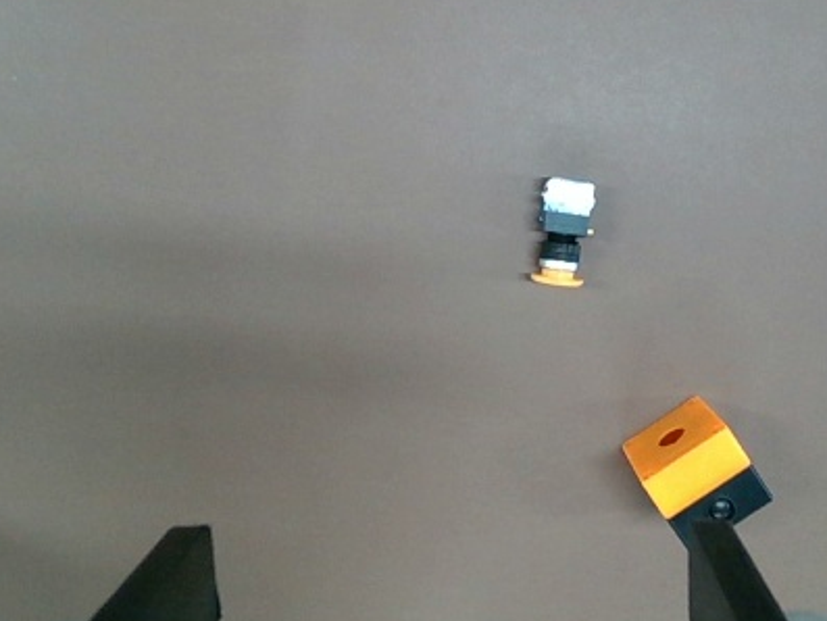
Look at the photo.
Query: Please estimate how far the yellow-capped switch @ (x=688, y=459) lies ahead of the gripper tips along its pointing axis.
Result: Roughly 14.8 in ahead of the tips.
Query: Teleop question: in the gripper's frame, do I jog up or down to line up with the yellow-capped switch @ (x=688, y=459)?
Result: Shift down.
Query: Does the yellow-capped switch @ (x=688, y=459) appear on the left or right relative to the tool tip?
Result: Right, no doubt.
